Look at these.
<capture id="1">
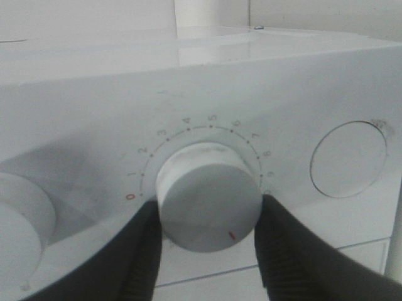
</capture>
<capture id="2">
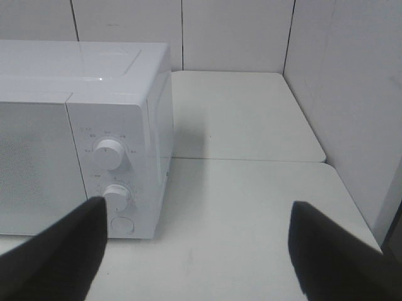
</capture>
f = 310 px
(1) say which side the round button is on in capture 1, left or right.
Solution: right
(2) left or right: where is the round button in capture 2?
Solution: left
